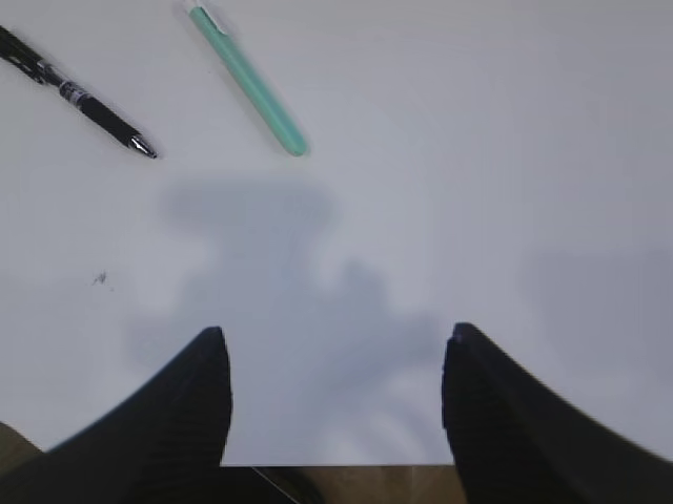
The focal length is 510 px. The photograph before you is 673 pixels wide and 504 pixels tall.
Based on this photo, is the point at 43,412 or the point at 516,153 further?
the point at 516,153

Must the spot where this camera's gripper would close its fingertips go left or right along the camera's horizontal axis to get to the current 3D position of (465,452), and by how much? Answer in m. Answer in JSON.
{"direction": "right", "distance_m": 0.027}

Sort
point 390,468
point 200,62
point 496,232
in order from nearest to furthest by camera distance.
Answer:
1. point 390,468
2. point 496,232
3. point 200,62

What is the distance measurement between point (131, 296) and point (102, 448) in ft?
0.75

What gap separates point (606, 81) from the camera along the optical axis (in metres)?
0.32

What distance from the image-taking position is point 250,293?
28.5 cm

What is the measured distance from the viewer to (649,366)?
0.27 metres

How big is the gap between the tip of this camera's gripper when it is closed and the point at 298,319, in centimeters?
16.3

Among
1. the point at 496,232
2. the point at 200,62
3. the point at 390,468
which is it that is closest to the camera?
the point at 390,468

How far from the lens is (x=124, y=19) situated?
1.094 feet

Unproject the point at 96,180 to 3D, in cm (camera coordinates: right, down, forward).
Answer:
(-14.2, -3.1, 30.4)

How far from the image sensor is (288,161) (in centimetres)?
30.6

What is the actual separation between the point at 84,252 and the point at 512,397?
0.27 metres

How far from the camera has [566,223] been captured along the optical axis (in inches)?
11.58

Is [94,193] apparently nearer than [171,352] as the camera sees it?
No

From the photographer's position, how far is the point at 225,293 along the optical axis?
0.935 feet

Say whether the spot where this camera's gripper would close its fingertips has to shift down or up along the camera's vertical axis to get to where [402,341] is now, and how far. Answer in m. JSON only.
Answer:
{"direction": "down", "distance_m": 0.033}

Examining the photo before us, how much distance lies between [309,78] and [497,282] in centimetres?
16.7

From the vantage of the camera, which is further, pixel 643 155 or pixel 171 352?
pixel 643 155

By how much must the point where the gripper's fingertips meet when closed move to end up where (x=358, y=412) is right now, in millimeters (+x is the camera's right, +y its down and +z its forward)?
(11, 68, 147)

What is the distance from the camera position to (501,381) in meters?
0.09

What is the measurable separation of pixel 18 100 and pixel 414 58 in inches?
9.67

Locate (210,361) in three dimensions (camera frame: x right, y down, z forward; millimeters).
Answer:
(-25, 25, 101)

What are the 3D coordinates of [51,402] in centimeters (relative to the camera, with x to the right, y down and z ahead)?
(-15.0, 8.9, 27.1)

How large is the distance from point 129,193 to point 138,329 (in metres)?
0.08

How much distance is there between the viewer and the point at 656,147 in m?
0.31

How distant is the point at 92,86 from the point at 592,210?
30.8cm
